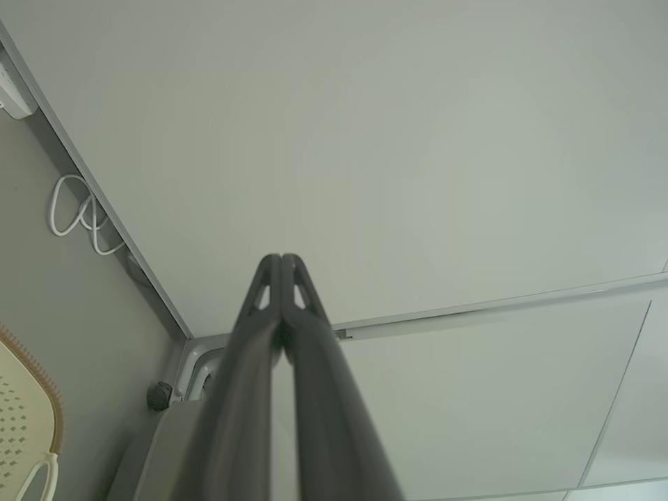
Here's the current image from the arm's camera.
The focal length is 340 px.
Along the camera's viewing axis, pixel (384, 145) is 63.7 cm out.
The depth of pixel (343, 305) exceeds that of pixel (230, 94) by 32.1 cm.
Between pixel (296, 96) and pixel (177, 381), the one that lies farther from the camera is pixel (177, 381).
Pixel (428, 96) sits 59.0 cm from the camera.
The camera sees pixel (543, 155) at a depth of 66.6 cm.
